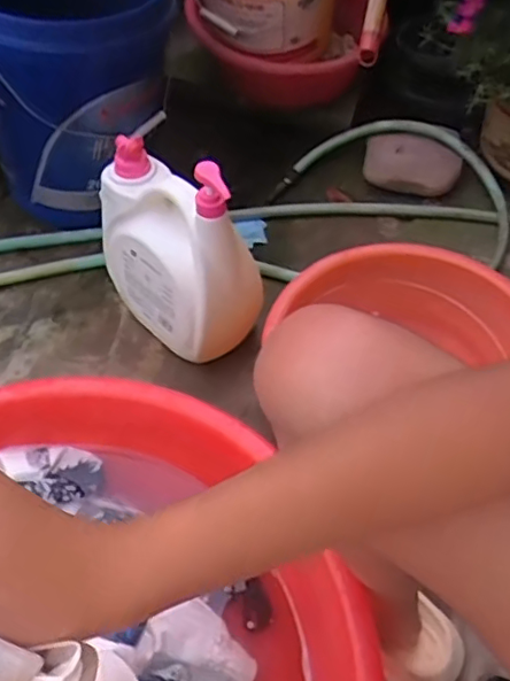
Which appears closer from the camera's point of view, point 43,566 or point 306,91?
point 43,566

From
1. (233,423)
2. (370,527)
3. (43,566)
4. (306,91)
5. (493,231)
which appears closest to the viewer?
(43,566)

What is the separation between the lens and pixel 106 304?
1013 millimetres

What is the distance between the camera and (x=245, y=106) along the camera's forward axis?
1293 mm

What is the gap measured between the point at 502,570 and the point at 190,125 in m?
1.056

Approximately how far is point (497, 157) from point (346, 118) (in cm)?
29.1

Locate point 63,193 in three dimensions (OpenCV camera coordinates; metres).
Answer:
(-0.306, -0.235, 1.031)

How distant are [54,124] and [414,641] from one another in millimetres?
812

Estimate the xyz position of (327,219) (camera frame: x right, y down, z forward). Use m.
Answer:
(0.125, -0.206, 1.094)

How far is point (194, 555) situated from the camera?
9.76 inches

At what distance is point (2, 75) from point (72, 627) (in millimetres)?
847

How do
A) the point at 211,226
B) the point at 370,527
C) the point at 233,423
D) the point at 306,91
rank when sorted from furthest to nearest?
the point at 306,91 → the point at 211,226 → the point at 233,423 → the point at 370,527

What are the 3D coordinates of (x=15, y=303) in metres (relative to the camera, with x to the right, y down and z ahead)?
(-0.377, -0.058, 1.018)

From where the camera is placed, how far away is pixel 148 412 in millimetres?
686

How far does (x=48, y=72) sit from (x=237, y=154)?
0.432 metres

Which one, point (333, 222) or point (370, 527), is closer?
point (370, 527)

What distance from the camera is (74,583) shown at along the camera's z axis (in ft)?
0.721

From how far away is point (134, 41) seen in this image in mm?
912

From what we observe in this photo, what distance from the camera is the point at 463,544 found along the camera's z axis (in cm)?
36.0

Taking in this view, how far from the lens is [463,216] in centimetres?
107.6

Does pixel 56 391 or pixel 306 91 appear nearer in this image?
pixel 56 391

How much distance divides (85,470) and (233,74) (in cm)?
80.5

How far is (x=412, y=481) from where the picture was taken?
296 mm
